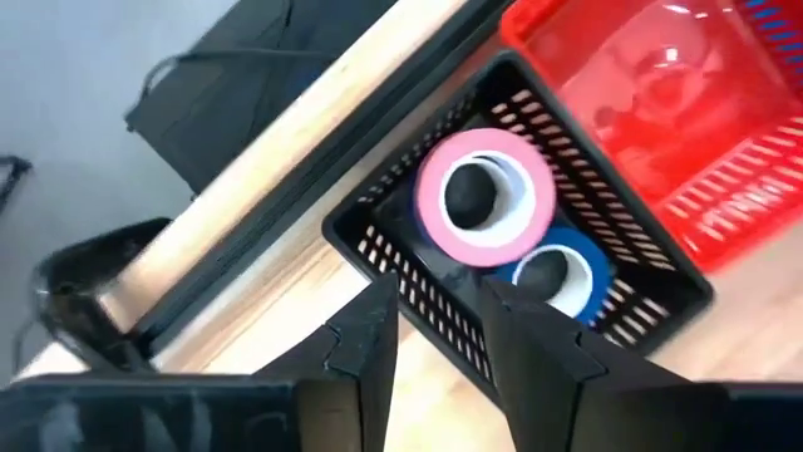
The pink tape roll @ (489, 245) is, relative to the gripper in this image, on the right.
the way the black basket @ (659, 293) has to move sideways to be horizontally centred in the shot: left.
